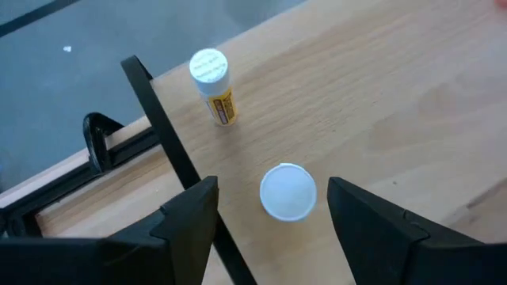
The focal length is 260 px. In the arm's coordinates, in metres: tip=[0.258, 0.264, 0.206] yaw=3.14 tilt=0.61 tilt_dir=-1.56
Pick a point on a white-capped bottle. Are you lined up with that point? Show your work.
White-capped bottle: pixel (288, 191)
Going straight down, the gripper lands at: (277, 191)
Offset right in the picture ≈ 0.005 m
Offset up in the picture ≈ -0.001 m
Picture right, in the arm's axes = (cos(yaw), sin(yaw)) = (cos(3.14), sin(3.14)) = (-1.000, 0.002)
Picture up, in the arm's axes = (-sin(yaw), cos(yaw)) = (-0.002, -1.000)
Move = offset right * picture right + offset up * picture up = 0.005 * (-1.000, 0.002) + (-0.001) * (-0.002, -1.000) = (-0.005, 0.001) m
Goal = tip + move = (0.258, 0.264) + (-0.005, 0.001) = (0.253, 0.265) m
Distance to move = sqrt((-0.005)^2 + 0.001^2) = 0.005 m
Lined up (within 0.02 m)? 0.005 < 0.02, so yes
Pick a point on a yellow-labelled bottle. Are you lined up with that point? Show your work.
Yellow-labelled bottle: pixel (213, 77)
Going straight down, the gripper lands at: (277, 191)
Offset right in the picture ≈ -0.029 m
Offset up in the picture ≈ 0.051 m
Picture right, in the arm's axes = (cos(yaw), sin(yaw)) = (cos(3.14), sin(3.14)) = (-1.000, 0.002)
Picture up, in the arm's axes = (-sin(yaw), cos(yaw)) = (-0.002, -1.000)
Move = offset right * picture right + offset up * picture up = -0.029 * (-1.000, 0.002) + 0.051 * (-0.002, -1.000) = (0.029, -0.051) m
Goal = tip + move = (0.258, 0.264) + (0.029, -0.051) = (0.287, 0.213) m
Distance to move = sqrt(0.029^2 + (-0.051)^2) = 0.059 m
Lined up (within 0.02 m)? 0.059 >= 0.02, so no
